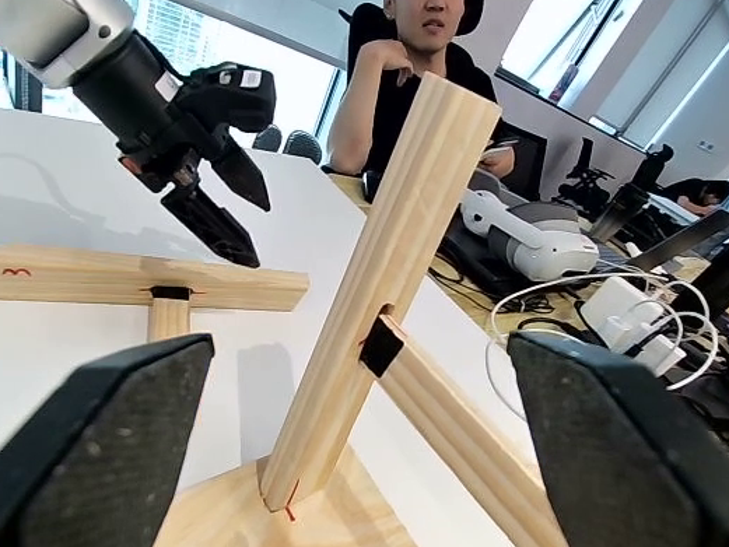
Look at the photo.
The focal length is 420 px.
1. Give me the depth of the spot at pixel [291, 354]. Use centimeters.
34.7 cm.
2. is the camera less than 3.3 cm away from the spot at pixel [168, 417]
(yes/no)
No.
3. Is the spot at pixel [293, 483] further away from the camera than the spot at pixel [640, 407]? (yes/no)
Yes.
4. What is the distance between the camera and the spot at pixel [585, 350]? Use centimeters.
7.9 cm.
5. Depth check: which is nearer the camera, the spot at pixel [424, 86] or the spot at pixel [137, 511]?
The spot at pixel [137, 511].
